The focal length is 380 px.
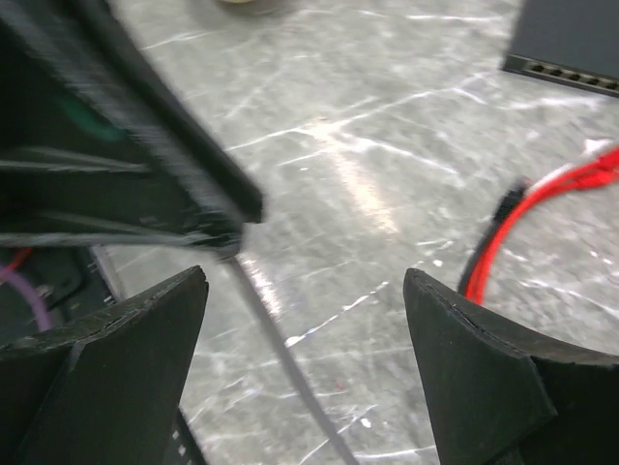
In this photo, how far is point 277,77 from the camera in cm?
36.4

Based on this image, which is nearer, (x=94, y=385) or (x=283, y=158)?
(x=94, y=385)

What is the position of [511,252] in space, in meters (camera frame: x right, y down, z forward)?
(0.158, 0.018, 0.309)

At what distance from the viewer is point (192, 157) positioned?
11.7 cm

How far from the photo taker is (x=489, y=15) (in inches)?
13.47

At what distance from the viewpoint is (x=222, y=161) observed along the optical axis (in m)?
0.13

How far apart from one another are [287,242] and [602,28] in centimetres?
30.9

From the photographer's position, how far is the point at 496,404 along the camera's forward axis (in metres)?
0.07

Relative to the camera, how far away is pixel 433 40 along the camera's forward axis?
34.7 cm

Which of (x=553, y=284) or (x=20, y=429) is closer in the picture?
(x=20, y=429)

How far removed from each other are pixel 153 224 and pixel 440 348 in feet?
0.31

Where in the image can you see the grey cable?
(281,339)

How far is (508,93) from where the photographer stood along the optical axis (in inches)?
12.95

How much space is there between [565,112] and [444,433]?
0.32 metres

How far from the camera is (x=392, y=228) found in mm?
326

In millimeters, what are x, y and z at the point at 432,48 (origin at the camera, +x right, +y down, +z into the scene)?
(106, -166, 346)

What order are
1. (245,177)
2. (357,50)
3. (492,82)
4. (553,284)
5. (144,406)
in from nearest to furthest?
(144,406) < (245,177) < (553,284) < (492,82) < (357,50)

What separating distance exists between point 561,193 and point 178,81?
36.7 cm
